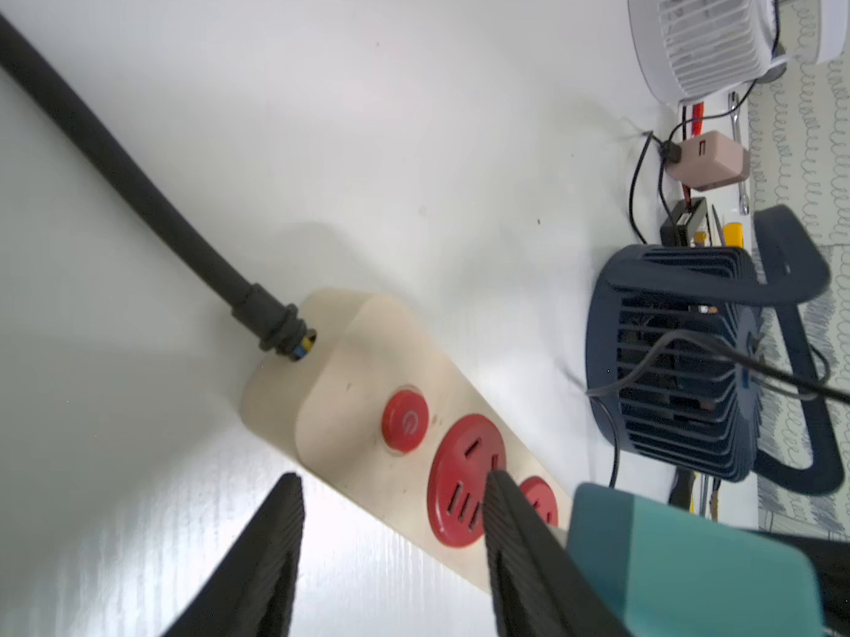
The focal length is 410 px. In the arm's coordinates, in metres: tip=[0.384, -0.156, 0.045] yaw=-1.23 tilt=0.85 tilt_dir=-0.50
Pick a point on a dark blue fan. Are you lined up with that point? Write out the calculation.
Dark blue fan: at (703, 361)
Spot straight below the gripper: (362, 474)
Offset right in the picture ~ 0.198 m
Offset up in the picture ~ 0.008 m
Picture right, in the arm's axes = (cos(yaw), sin(yaw)) = (cos(-1.23), sin(-1.23)) = (0.334, -0.942)
Picture up, in the arm's axes = (-sin(yaw), cos(yaw)) = (0.942, 0.334)
Move = offset right * picture right + offset up * picture up = 0.198 * (0.334, -0.942) + 0.008 * (0.942, 0.334) = (0.074, -0.184) m
Goal = tip + move = (0.384, -0.156) + (0.074, -0.184) = (0.458, -0.340) m
Length of the move = sqrt(0.074**2 + (-0.184)**2) = 0.198 m
Lined up (within 0.02 m)? 0.198 >= 0.02, so no
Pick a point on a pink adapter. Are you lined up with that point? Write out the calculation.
Pink adapter: at (703, 157)
Spot straight below the gripper: (362, 474)
Offset right in the picture ~ 0.329 m
Offset up in the picture ~ 0.140 m
Picture right, in the arm's axes = (cos(yaw), sin(yaw)) = (cos(-1.23), sin(-1.23)) = (0.334, -0.942)
Picture up, in the arm's axes = (-sin(yaw), cos(yaw)) = (0.942, 0.334)
Move = offset right * picture right + offset up * picture up = 0.329 * (0.334, -0.942) + 0.140 * (0.942, 0.334) = (0.242, -0.263) m
Goal = tip + move = (0.384, -0.156) + (0.242, -0.263) = (0.626, -0.419) m
Length of the move = sqrt(0.242**2 + (-0.263)**2) = 0.357 m
Lined up (within 0.02 m)? 0.357 >= 0.02, so no
